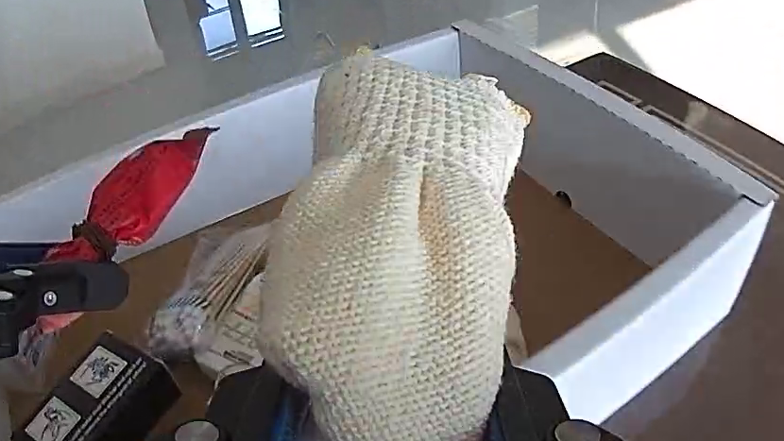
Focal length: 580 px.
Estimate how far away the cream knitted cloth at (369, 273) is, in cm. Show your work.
True size ≈ 4.4 cm
Opposite edges: (269, 254), (508, 301)
Size in the image = sqrt((508 - 269)^2 + (301 - 254)^2) = 244 px
Depth = focal length * true size / size in the image = 580 * 4.4 / 244 = 10.5 cm
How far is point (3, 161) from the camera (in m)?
1.659
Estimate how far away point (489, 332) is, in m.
0.097
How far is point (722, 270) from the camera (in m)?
0.282
